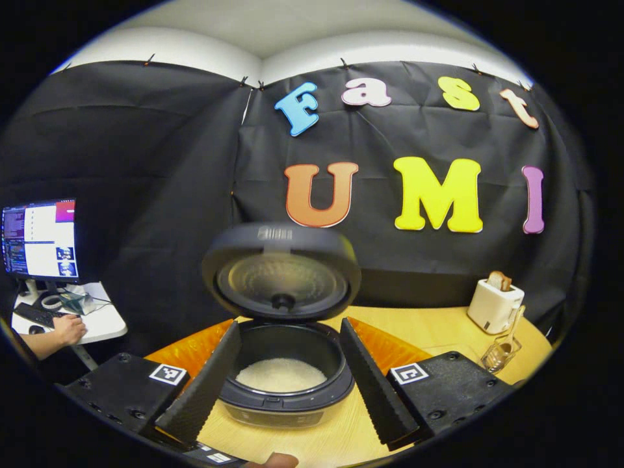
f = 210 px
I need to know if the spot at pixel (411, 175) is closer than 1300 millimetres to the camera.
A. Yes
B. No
A
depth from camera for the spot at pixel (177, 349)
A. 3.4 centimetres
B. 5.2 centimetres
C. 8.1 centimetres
C
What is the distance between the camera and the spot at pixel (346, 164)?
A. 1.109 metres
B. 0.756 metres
B
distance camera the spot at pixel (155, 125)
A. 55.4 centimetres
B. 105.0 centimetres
A
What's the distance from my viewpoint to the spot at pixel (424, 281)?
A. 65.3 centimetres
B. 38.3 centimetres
A
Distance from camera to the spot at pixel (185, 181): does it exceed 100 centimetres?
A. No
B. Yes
A
